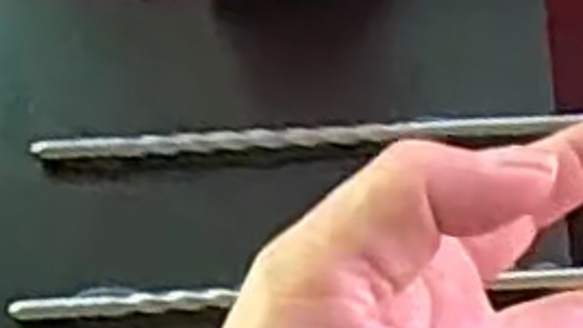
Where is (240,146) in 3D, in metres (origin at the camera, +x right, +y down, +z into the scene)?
(-0.014, -0.005, 0.358)

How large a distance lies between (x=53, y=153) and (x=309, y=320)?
0.167 metres

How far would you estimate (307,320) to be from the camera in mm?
221

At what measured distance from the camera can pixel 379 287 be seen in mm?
227

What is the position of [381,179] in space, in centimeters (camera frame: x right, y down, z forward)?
(1.6, 0.3, 22.7)

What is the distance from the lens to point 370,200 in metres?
0.226

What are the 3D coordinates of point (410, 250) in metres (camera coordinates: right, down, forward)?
(0.021, 0.016, 0.229)

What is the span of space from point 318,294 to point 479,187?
0.035m

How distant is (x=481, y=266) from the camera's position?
278 millimetres

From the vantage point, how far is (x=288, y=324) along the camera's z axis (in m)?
0.220

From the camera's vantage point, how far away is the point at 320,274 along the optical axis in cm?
22.4

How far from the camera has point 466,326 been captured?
271 mm

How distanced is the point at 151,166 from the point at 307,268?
14.4 centimetres

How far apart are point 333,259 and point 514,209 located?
3.5 cm

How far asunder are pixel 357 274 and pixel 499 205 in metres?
0.029

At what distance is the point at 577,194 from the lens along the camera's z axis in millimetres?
292

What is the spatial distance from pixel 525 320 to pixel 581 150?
0.041 m

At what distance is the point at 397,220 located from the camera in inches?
8.95
